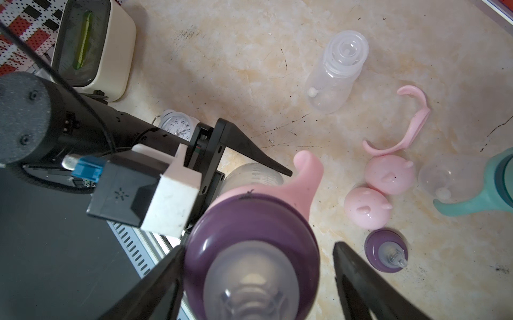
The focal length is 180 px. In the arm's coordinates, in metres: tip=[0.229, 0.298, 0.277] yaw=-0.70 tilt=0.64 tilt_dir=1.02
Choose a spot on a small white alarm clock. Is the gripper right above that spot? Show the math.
Small white alarm clock: at (178, 127)
Spot straight below the gripper: (273, 209)
Offset right in the image ≈ -0.186 m
Offset up in the image ≈ 0.146 m
Image right, in the arm's axes = (cos(yaw), sin(yaw)) = (cos(-0.70), sin(-0.70)) = (0.765, -0.644)
Image up, in the arm's axes = (-sin(yaw), cos(yaw)) = (0.644, 0.765)
Move = offset right · image right + offset up · image up = -0.186 · (0.765, -0.644) + 0.146 · (0.644, 0.765) = (-0.048, 0.231) m
Target = tip + move = (0.229, 0.298) + (-0.048, 0.231) = (0.181, 0.529) m
Length of the move = √((-0.048)² + 0.231²) = 0.236 m
Lined up (within 0.02 m)? 0.236 ≥ 0.02, so no
